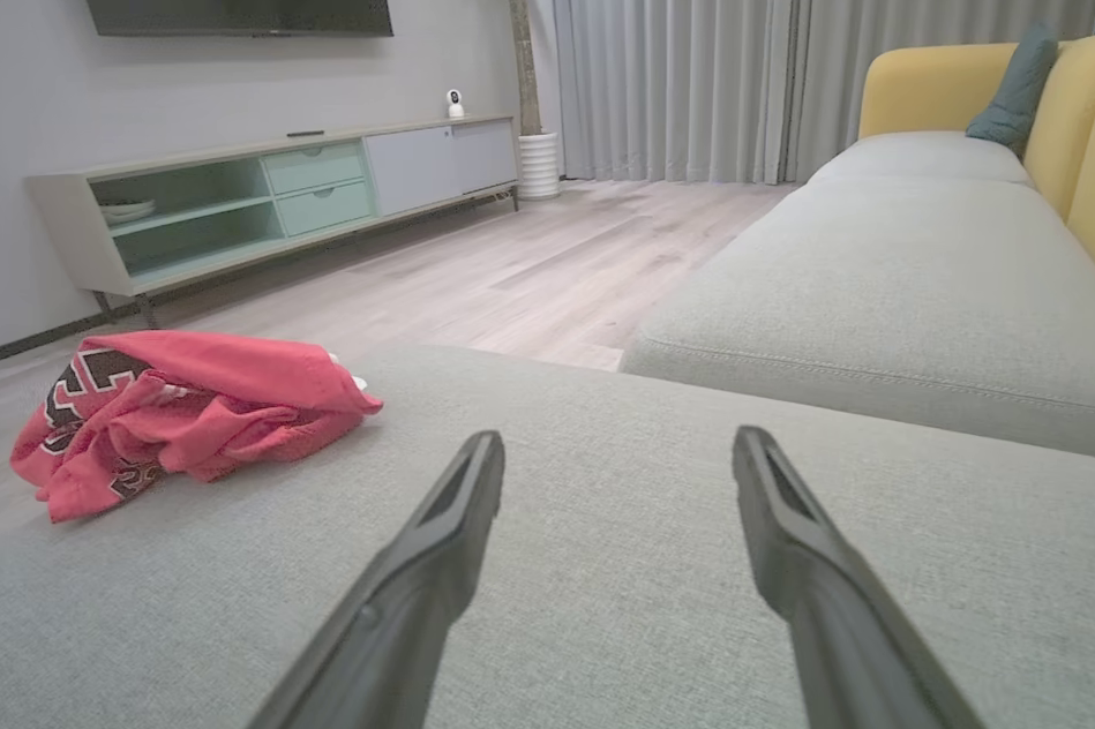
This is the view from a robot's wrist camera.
<question>In the real world, how long is the garment? (Unit: millimeters)</question>
<answer>245</answer>
<question>Judging by the image, how wide do you think the garment is? (Unit: millimeters)</question>
<answer>108</answer>
<question>Identify whichever of the garment and the low cabinet lies farther from the camera.</question>
<answer>low cabinet</answer>
